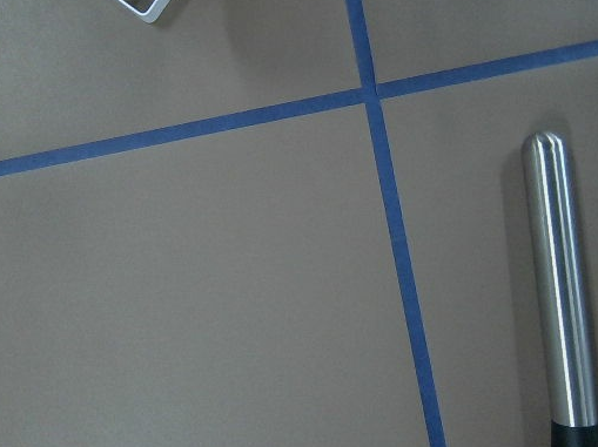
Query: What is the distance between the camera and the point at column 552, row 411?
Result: approximately 33.5 centimetres
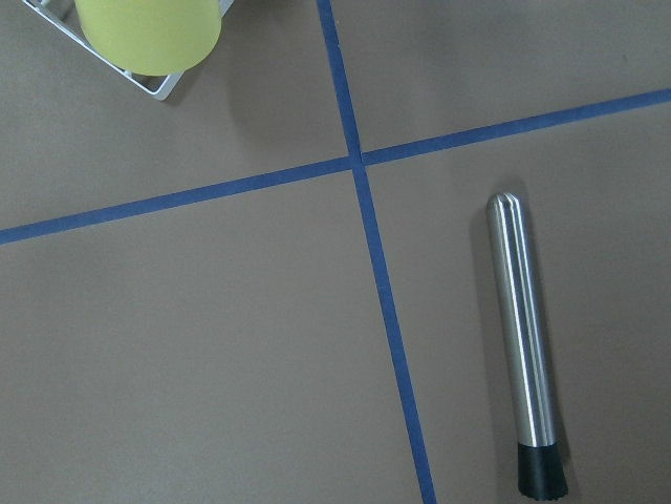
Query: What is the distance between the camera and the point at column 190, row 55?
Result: approximately 26.8 centimetres
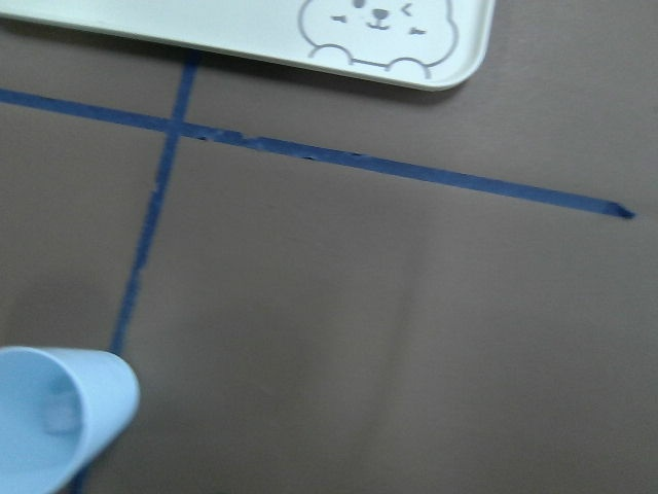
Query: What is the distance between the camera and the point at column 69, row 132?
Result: approximately 33.6 centimetres
